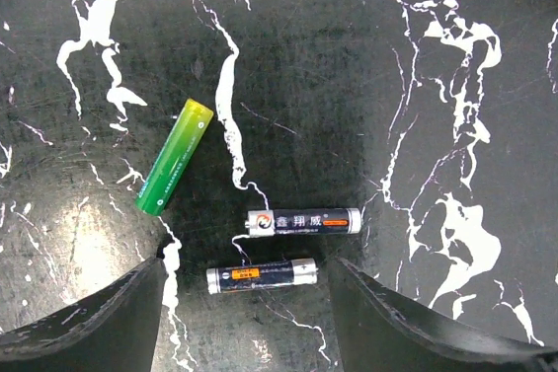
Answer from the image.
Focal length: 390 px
> How big is the sideways gap from the hand to the orange label at (242,273), and which way? Use centimeters. Use a full sentence.
The arm's lateral step to align the jaws with the orange label at (242,273) is 0.2 centimetres left.
> Looking at the image, how far left or right of the fingertips is the green-yellow battery at (194,119)? Use centimeters. Use a full sentence.
Lining my fingers up with the green-yellow battery at (194,119) takes a sideways move of 1.8 centimetres left.
> How far must I translate sideways so my jaws align with the dark battery at (290,272)? Use centimeters. Use a full sentence.
To line the gripper up with the dark battery at (290,272), it needs to move 1.7 centimetres right.
> How far forward must the end effector still travel before its fingertips draw even with the green-yellow battery at (194,119)? Use centimeters. Use a full sentence.
Measured along the approach axis, the fingertips are short of the green-yellow battery at (194,119) by 3.0 centimetres.
> distance from camera to the dark battery at (290,272)? Use centimeters. Use a full sentence.
The camera depth at the dark battery at (290,272) is 14.8 centimetres.
